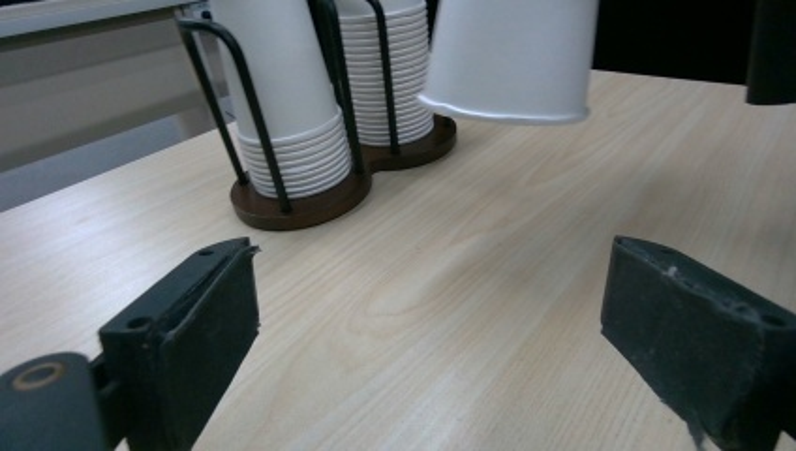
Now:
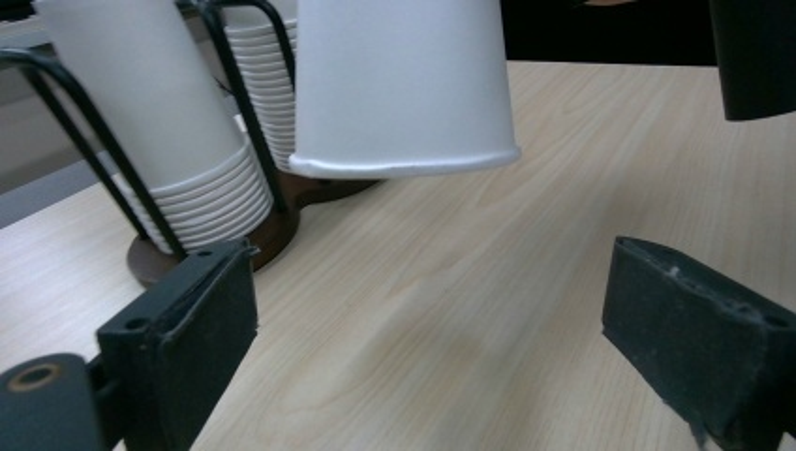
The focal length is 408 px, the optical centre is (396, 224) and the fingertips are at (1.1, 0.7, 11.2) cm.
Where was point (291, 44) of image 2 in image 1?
[388, 31]
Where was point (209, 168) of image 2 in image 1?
[311, 127]
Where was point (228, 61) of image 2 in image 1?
[336, 42]
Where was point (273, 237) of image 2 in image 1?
[351, 193]
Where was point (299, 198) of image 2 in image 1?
[372, 164]
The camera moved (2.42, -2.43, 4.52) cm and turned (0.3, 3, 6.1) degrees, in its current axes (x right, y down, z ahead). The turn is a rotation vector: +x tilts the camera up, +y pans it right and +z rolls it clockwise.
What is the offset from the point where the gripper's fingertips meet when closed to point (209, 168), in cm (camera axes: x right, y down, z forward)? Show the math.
In image 1: (311, 127)
Lens distortion: small
Without the rotation = (311, 127) rotated by (-0.3, -3, -6.1) degrees = (279, 139)
Parallax in x = 279 - 209 = 70 px
Pixels from centre = 279 - 396 = -117 px
Depth = (focal length · move right - pixels from centre · move ahead) / parallax = (408 · 2.42 - (-117) · 4.52) / 70 = (987.36 - (-528.84)) / 70 = 1516.2 / 70 = 21.7 cm
Right of the camera = (x - centre x) · depth / focal length = (209 - 396) · 21.7 / 408 = -9.9 cm
Down from the camera = (y - centre y) · depth / focal length = (168 - 224) · 21.7 / 408 = -3.0 cm
Offset = (right, down, depth) - fingertips = (-9.9, -3.0, 21.7) - (1.1, 0.7, 11.2) = (-11.0, -3.7, 10.5) cm
Between the fingers? no
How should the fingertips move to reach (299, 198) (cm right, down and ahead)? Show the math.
In image 1: (372, 164)
Lens distortion: small
Without the rotation = (372, 164) rotated by (-0.3, -3, -6.1) degrees = (344, 170)
Parallax in x = 344 - 299 = 45 px
Pixels from centre = 344 - 396 = -52 px
Depth = (focal length · move right - pixels from centre · move ahead) / parallax = (408 · 2.42 - (-52) · 4.52) / 45 = (987.36 - (-235.04)) / 45 = 1222.4 / 45 = 27.2 cm
Right of the camera = (x - centre x) · depth / focal length = (299 - 396) · 27.2 / 408 = -6.5 cm
Down from the camera = (y - centre y) · depth / focal length = (198 - 224) · 27.2 / 408 = -1.7 cm
Offset = (right, down, depth) - fingertips = (-6.5, -1.7, 27.2) - (1.1, 0.7, 11.2) = (-7.6, -2.4, 16.0) cm
Between the fingers? no
